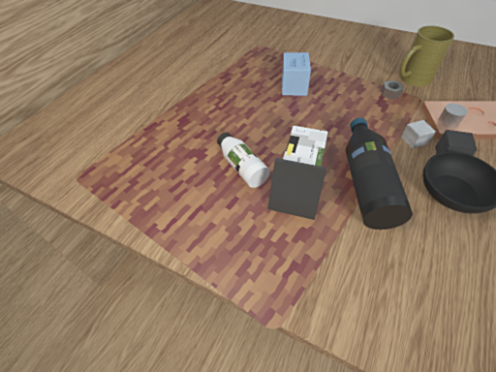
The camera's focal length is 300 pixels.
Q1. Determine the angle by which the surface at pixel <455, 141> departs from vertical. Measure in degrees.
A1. 88

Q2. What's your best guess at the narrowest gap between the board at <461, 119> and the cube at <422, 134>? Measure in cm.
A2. 3

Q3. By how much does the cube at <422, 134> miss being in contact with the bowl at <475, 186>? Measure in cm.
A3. 5

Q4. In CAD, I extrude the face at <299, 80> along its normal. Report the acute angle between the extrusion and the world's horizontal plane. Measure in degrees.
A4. 0

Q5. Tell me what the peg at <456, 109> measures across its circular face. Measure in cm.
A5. 4

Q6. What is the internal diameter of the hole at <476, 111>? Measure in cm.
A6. 3

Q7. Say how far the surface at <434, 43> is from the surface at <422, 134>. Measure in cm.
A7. 22

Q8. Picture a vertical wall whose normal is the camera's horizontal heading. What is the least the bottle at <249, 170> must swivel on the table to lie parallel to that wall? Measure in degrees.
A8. 56

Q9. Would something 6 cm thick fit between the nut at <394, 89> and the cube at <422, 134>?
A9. Yes

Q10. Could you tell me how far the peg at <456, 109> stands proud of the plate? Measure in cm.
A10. 3

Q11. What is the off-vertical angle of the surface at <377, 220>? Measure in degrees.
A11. 0

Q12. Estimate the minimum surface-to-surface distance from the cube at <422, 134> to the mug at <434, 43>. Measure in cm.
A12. 15

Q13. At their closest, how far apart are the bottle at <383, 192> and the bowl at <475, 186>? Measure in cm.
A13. 5

